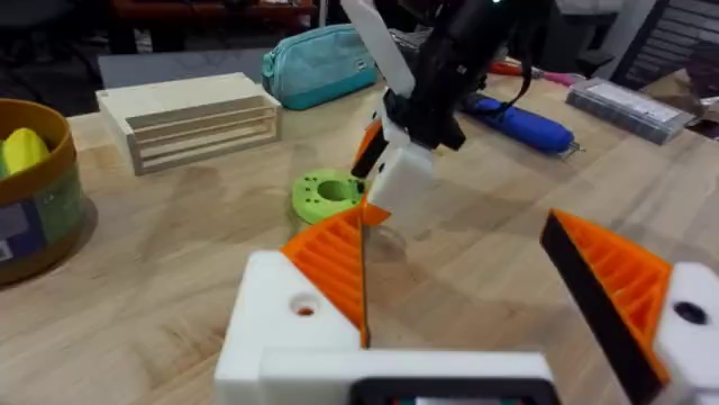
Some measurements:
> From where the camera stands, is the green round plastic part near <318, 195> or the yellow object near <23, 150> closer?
the yellow object
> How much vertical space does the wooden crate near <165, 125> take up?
5.3 centimeters
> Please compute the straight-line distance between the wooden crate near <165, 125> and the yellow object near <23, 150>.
15.4 centimeters
